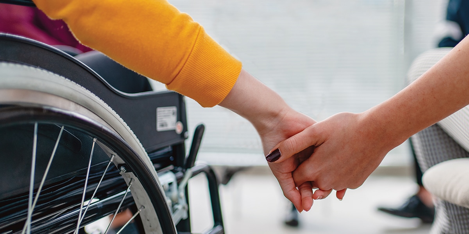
Ignore everything else; how wide is the ribbed cuff?
a) 180 mm b) 95 mm c) 50 mm
Answer:
b) 95 mm
Does the black shoe located at (412, 210) have a width larger than 50 mm?
a) Yes b) No
Answer:
a) Yes
Quick one: depth of the black shoe located at (412, 210)?
a) 2267 mm b) 3326 mm c) 1546 mm d) 1054 mm
Answer:
c) 1546 mm
